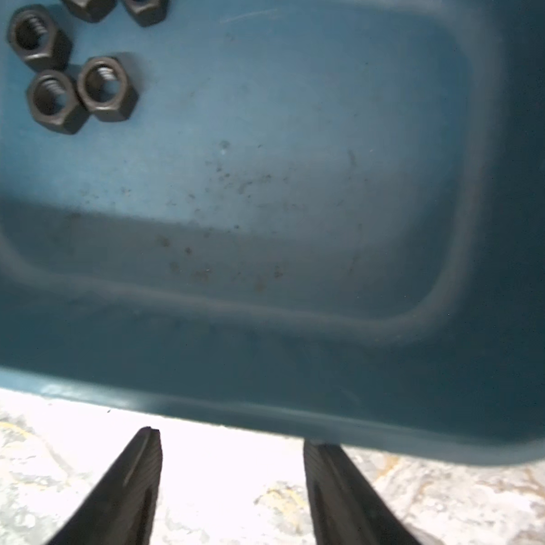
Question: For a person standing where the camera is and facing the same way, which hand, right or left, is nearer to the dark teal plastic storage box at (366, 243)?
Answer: right

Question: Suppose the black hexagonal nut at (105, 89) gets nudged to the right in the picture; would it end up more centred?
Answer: yes

